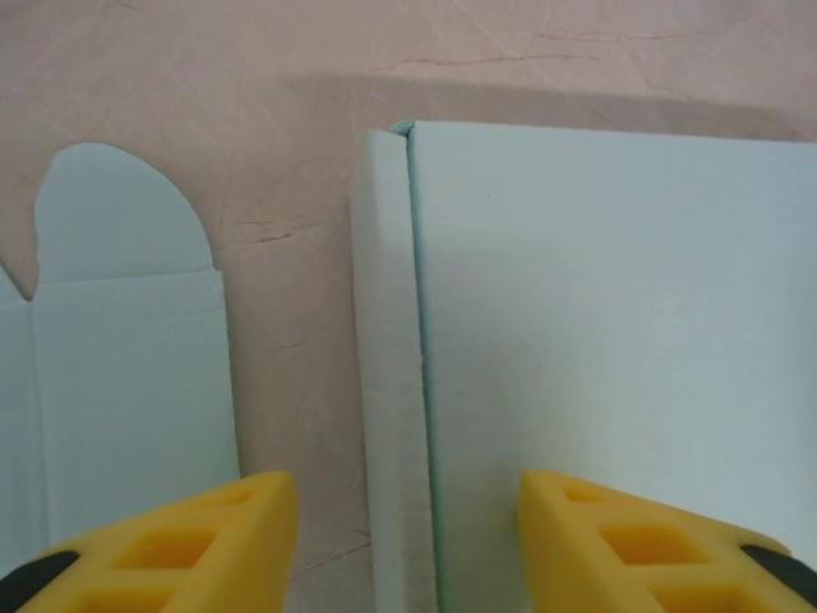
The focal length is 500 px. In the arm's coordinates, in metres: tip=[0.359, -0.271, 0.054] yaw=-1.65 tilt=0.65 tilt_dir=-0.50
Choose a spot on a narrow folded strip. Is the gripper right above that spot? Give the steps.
Narrow folded strip: pixel (387, 383)
Going straight down, the gripper lands at: (405, 497)
Offset right in the image ~ -0.004 m
Offset up in the image ~ 0.021 m
Image right, in the arm's axes = (cos(yaw), sin(yaw)) = (cos(-1.65), sin(-1.65)) = (-0.079, -0.997)
Image up, in the arm's axes = (-sin(yaw), cos(yaw)) = (0.997, -0.079)
Move = offset right * image right + offset up * image up = -0.004 * (-0.079, -0.997) + 0.021 * (0.997, -0.079) = (0.021, 0.002) m
New position = tip + move = (0.359, -0.271) + (0.021, 0.002) = (0.380, -0.269) m
Length of the move = sqrt(0.021**2 + 0.002**2) = 0.021 m
Lined up (within 0.02 m)? 0.021 >= 0.02, so no
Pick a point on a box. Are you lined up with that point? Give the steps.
Box: pixel (600, 332)
Going straight down, the gripper lands at: (405, 497)
Offset right in the image ~ 0.045 m
Offset up in the image ~ 0.031 m
Image right, in the arm's axes = (cos(yaw), sin(yaw)) = (cos(-1.65), sin(-1.65)) = (-0.079, -0.997)
Image up, in the arm's axes = (-sin(yaw), cos(yaw)) = (0.997, -0.079)
Move = offset right * image right + offset up * image up = 0.045 * (-0.079, -0.997) + 0.031 * (0.997, -0.079) = (0.027, -0.047) m
New position = tip + move = (0.359, -0.271) + (0.027, -0.047) = (0.386, -0.318) m
Length of the move = sqrt(0.027**2 + (-0.047)**2) = 0.054 m
Lined up (within 0.02 m)? 0.054 >= 0.02, so no
